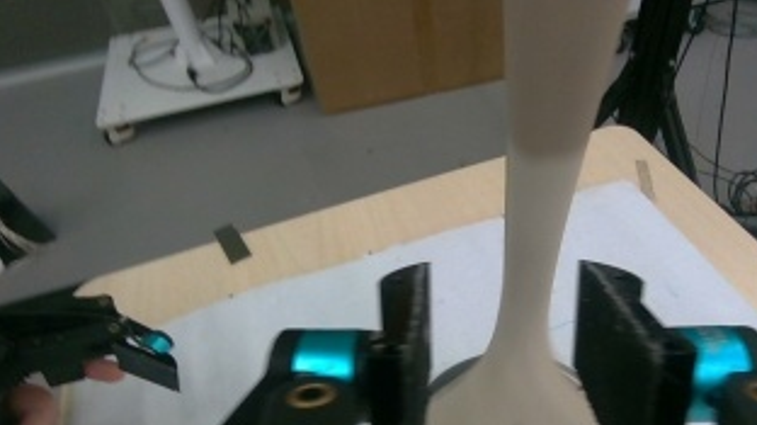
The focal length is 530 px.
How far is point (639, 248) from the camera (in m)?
0.456
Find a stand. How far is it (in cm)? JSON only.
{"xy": [185, 66], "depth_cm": 193.4}
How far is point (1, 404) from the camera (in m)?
0.304
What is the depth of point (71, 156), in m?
1.757
